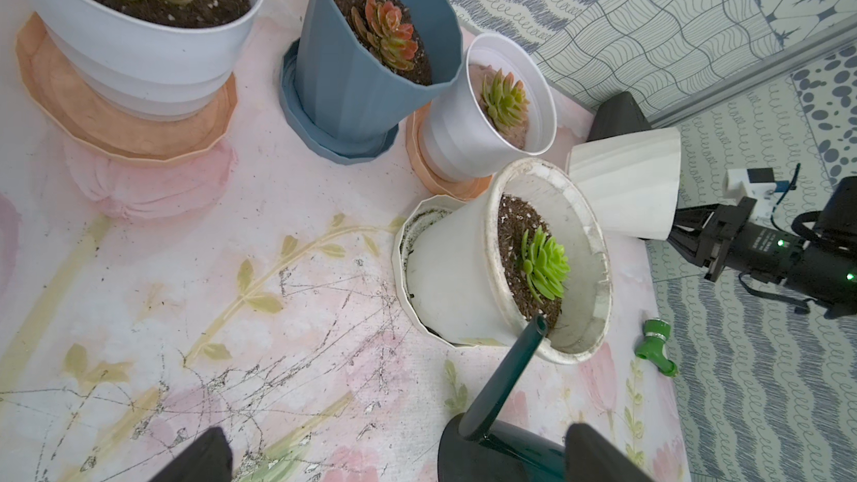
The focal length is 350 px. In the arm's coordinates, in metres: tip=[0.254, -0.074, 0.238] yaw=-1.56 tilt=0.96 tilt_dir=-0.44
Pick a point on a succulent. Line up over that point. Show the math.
Succulent: at (385, 32)
Where the gripper would land: (248, 407)
Error right in the image ≈ 0.049 m
Error up in the image ≈ 0.275 m
Image right, in the arm's axes = (cos(yaw), sin(yaw)) = (cos(-1.56), sin(-1.56)) = (0.011, -1.000)
Image up, in the arm's axes = (-sin(yaw), cos(yaw)) = (1.000, 0.011)
Move = error right · image right + error up · image up = 0.049 · (0.011, -1.000) + 0.275 · (1.000, 0.011) = (0.276, -0.046) m
New position = tip + move = (0.254, -0.074) + (0.276, -0.046) = (0.530, -0.120) m
Distance to move = √(0.276² + (-0.046)²) = 0.280 m
Lined up before moving (within 0.02 m)? 0.280 ≥ 0.02, so no
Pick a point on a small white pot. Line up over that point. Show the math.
Small white pot: at (468, 151)
Where the gripper would land: (248, 407)
Error right in the image ≈ 0.165 m
Error up in the image ≈ 0.227 m
Image right, in the arm's axes = (cos(yaw), sin(yaw)) = (cos(-1.56), sin(-1.56)) = (0.011, -1.000)
Image up, in the arm's axes = (-sin(yaw), cos(yaw)) = (1.000, 0.011)
Move = error right · image right + error up · image up = 0.165 · (0.011, -1.000) + 0.227 · (1.000, 0.011) = (0.229, -0.163) m
New position = tip + move = (0.254, -0.074) + (0.229, -0.163) = (0.483, -0.237) m
Distance to move = √(0.229² + (-0.163)²) = 0.281 m
Lined up before moving (within 0.02 m)? 0.281 ≥ 0.02, so no
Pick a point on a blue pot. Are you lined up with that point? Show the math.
Blue pot: at (358, 99)
Where the gripper would land: (248, 407)
Error right in the image ≈ 0.037 m
Error up in the image ≈ 0.225 m
Image right, in the arm's axes = (cos(yaw), sin(yaw)) = (cos(-1.56), sin(-1.56)) = (0.011, -1.000)
Image up, in the arm's axes = (-sin(yaw), cos(yaw)) = (1.000, 0.011)
Move = error right · image right + error up · image up = 0.037 · (0.011, -1.000) + 0.225 · (1.000, 0.011) = (0.225, -0.035) m
New position = tip + move = (0.254, -0.074) + (0.225, -0.035) = (0.479, -0.109) m
Distance to move = √(0.225² + (-0.035)²) = 0.228 m
Lined up (within 0.02 m)? 0.228 ≥ 0.02, so no
